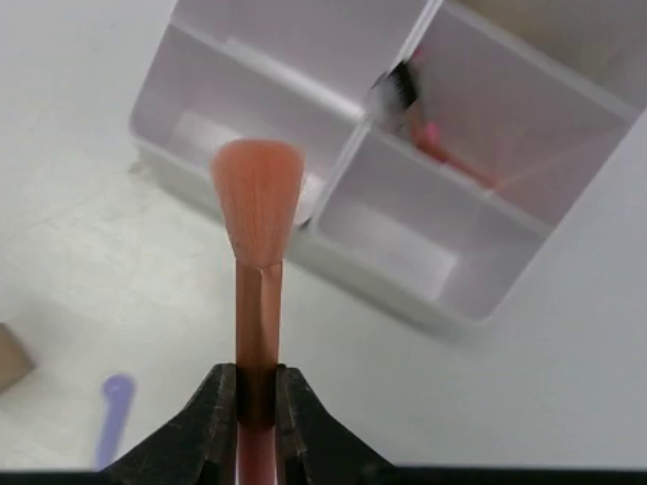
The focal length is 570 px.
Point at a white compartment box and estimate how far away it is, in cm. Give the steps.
Position in the image: (552, 45)
Opposite edges: (136, 137), (623, 137)
Span in pixels = 623 - 136 = 487 px
True span: about 21.3 cm
Distance = focal length * true span / span in pixels = 570 * 21.3 / 487 = 24.9 cm
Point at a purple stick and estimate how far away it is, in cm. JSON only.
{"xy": [120, 385], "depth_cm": 31.5}
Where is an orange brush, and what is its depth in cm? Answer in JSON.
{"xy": [255, 171], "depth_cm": 12.5}
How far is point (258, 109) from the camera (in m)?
0.282
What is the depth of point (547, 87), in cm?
23.4
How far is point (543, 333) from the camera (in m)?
0.334
